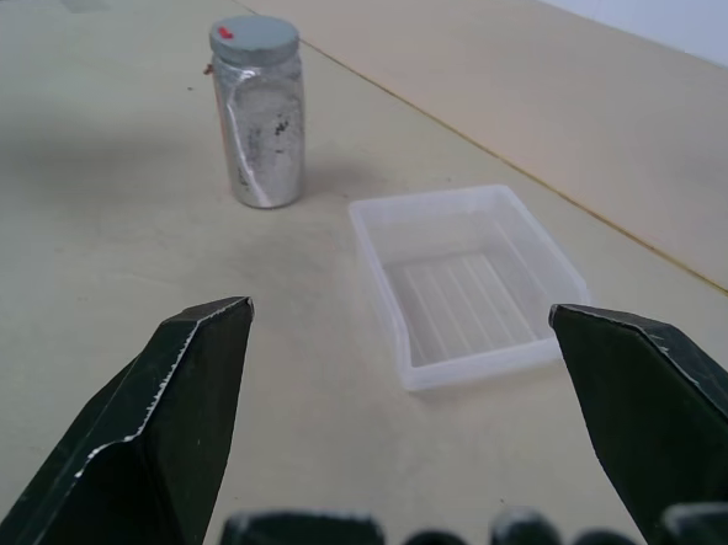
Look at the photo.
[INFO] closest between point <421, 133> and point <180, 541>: point <180, 541>
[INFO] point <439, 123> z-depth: 42.9 cm
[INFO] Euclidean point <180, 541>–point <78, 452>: 2.0 cm
